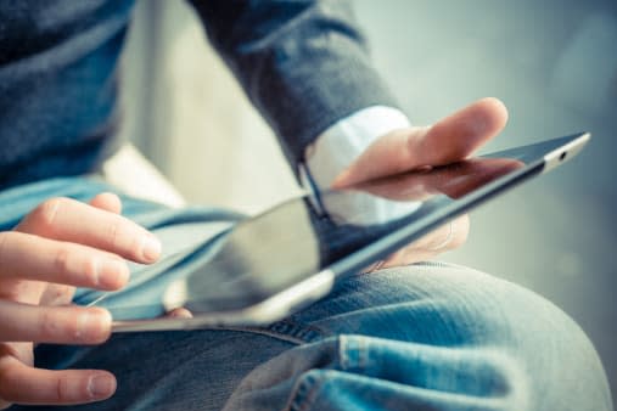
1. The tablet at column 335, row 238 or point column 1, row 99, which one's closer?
the tablet at column 335, row 238
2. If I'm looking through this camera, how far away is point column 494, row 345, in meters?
approximately 0.363 meters
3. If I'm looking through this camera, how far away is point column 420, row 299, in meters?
approximately 0.391 meters
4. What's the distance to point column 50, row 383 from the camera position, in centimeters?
approximately 40.8 centimeters
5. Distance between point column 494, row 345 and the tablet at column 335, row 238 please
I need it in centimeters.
approximately 8.0 centimeters
